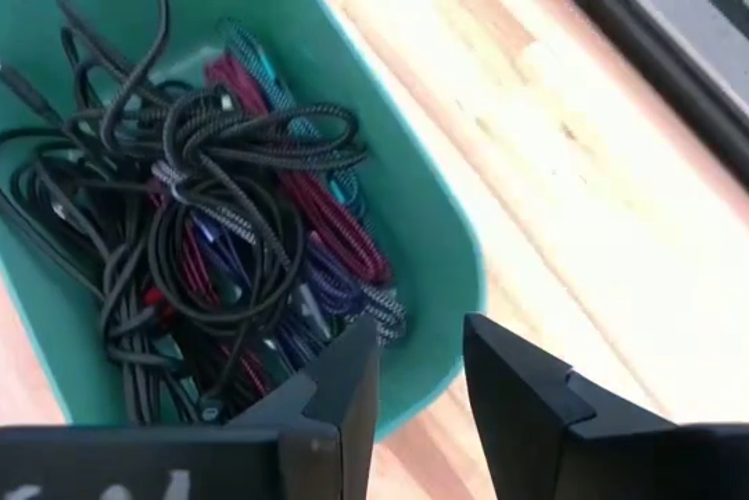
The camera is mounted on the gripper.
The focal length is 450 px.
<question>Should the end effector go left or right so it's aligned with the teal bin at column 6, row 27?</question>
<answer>left</answer>
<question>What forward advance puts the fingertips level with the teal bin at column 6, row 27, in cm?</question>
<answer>16.3</answer>
